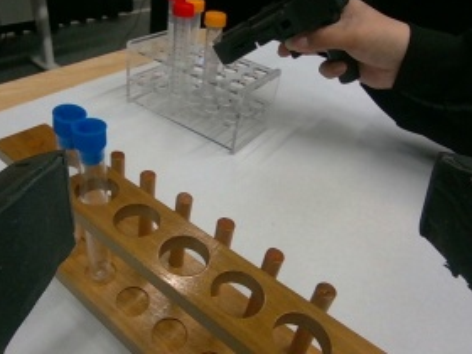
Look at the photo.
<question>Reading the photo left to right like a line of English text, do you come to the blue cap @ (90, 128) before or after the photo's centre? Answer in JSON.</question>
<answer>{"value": "before"}</answer>
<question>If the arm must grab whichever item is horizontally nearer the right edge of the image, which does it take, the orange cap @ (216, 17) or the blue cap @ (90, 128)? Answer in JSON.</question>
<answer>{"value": "the orange cap"}</answer>
